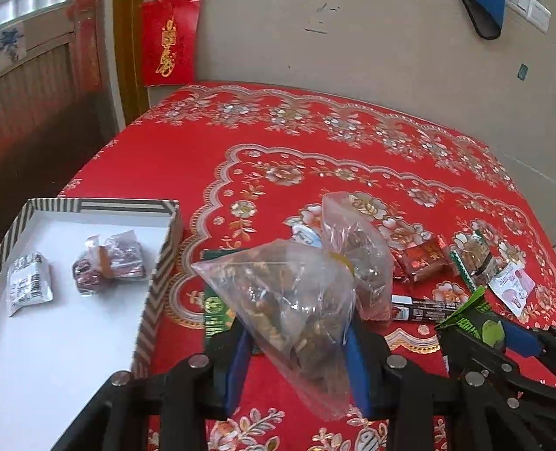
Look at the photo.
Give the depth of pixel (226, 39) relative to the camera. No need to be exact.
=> The camera is 21 inches from pixel (226, 39).
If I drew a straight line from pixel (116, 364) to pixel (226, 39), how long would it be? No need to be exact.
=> Roughly 26 inches.
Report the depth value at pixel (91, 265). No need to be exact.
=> Somewhere near 7 inches.
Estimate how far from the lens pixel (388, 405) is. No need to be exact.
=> I'd say 2 inches.
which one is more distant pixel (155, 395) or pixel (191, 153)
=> Probably pixel (191, 153).
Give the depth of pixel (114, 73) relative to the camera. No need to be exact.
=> Close to 20 inches.
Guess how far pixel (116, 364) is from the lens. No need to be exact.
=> 6 inches, roughly.
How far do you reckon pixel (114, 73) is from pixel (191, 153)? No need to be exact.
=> That's roughly 18 inches.
